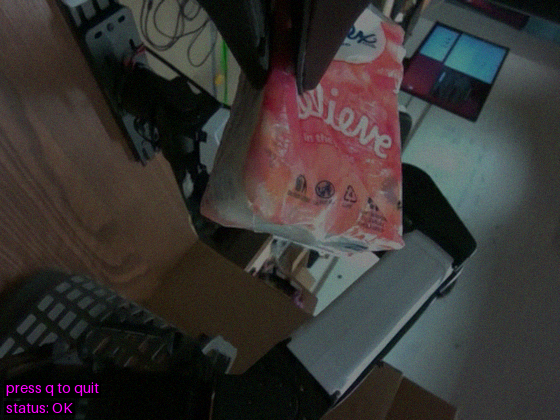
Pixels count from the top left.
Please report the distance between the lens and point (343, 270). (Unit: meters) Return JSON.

{"result_m": 2.75}

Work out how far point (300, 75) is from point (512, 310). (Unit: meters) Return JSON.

{"result_m": 3.00}

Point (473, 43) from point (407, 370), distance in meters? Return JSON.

{"result_m": 1.91}

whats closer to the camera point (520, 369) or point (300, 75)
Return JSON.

{"result": "point (300, 75)"}

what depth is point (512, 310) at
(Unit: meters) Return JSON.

{"result_m": 2.53}

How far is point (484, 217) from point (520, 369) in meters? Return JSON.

{"result_m": 1.06}

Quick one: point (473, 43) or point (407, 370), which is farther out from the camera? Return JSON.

{"result": "point (407, 370)"}

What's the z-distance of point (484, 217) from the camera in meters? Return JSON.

{"result_m": 2.84}

